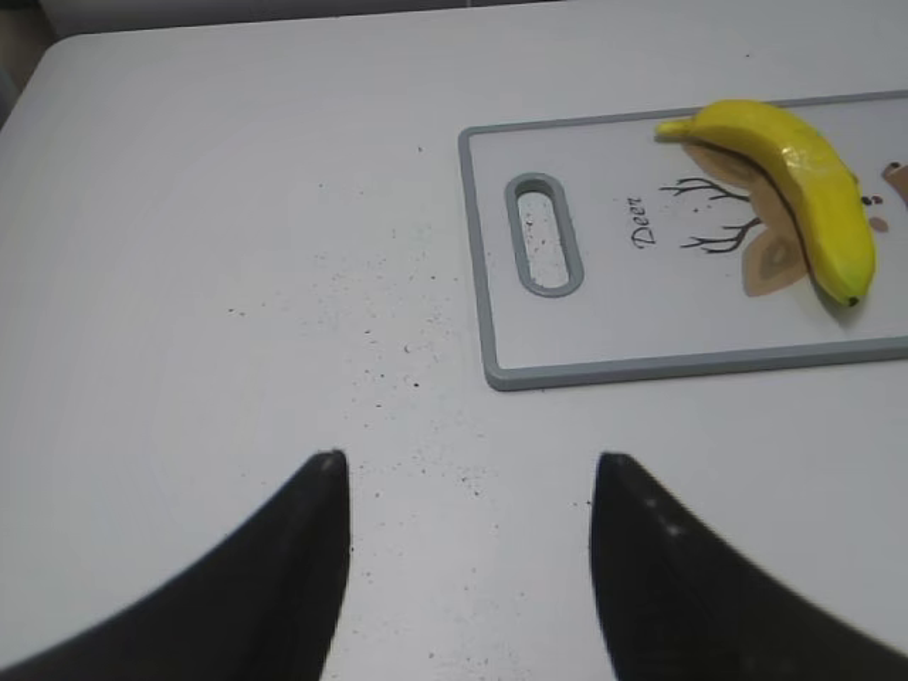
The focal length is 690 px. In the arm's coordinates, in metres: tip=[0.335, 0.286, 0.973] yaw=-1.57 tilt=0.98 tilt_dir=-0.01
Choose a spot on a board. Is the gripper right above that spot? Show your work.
Board: pixel (497, 284)
Spot straight below the gripper: below the picture
Error right in the picture ≈ 0.023 m
Error up in the picture ≈ 0.220 m
Picture right, in the arm's axes = (cos(yaw), sin(yaw)) = (cos(-1.57), sin(-1.57)) = (0.001, -1.000)
Picture up, in the arm's axes = (-sin(yaw), cos(yaw)) = (1.000, 0.001)
Move = error right × picture right + error up × picture up = 0.023 × (0.001, -1.000) + 0.220 × (1.000, 0.001) = (0.220, -0.023) m
Target = tip + move = (0.335, 0.286) + (0.220, -0.023) = (0.555, 0.263) m
Distance to move = √(0.220² + (-0.023)²) = 0.221 m
Lined up (within 0.02 m)? 0.221 ≥ 0.02, so no
